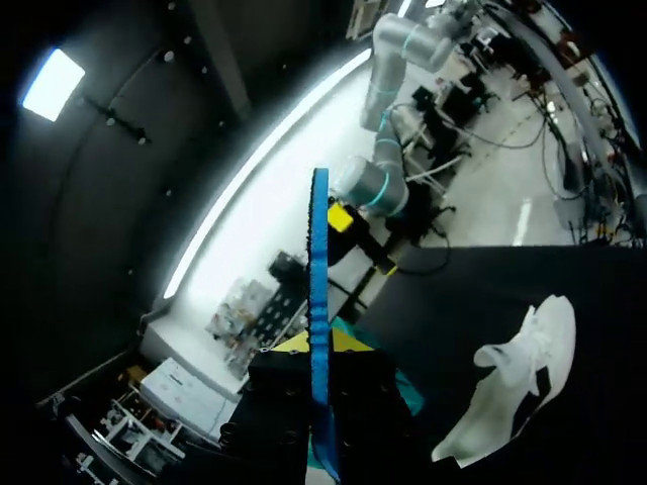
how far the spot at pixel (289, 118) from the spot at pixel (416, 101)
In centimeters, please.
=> about 249.0 centimeters
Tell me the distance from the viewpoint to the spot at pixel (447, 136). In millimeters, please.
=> about 2506 millimeters
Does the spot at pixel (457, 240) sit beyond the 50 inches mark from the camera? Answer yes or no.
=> yes
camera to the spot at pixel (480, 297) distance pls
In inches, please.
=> about 15.0 inches
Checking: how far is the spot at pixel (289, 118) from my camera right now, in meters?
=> about 2.810 meters
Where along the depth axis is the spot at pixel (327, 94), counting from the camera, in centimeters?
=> about 318.9 centimeters
